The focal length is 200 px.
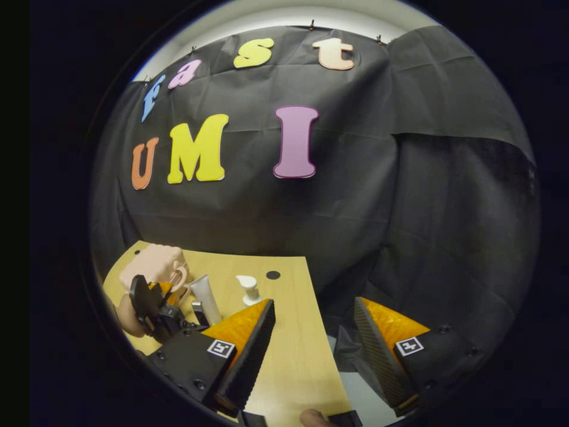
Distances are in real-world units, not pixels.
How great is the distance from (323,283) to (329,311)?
0.836 feet

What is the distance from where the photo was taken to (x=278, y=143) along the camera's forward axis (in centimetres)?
75.9

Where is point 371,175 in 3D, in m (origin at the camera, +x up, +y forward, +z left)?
(0.203, 0.797, -0.380)

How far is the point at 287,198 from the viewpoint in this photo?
0.82 m

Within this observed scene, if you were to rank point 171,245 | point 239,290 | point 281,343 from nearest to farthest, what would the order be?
point 281,343 → point 239,290 → point 171,245

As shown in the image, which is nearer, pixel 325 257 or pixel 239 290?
pixel 239 290

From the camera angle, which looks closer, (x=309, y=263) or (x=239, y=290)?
(x=239, y=290)

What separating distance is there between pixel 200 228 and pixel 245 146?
0.45 metres

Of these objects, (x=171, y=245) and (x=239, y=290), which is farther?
(x=171, y=245)

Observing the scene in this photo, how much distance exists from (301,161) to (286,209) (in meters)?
0.23

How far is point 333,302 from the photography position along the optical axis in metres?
0.98

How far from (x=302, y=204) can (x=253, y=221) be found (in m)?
0.22

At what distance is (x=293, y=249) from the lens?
0.88m

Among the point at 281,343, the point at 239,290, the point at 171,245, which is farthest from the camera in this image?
the point at 171,245

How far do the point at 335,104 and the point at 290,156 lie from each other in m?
0.34

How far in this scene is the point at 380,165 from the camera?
0.78m

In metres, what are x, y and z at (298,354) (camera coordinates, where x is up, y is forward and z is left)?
(-0.382, 0.351, -0.020)

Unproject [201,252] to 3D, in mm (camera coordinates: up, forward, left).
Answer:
(-197, 854, 399)

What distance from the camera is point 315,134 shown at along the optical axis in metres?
0.74

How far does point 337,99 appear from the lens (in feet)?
2.29

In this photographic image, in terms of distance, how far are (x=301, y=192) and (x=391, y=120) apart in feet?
1.91

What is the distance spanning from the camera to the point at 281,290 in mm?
628

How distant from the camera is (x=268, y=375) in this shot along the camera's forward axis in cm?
28.1
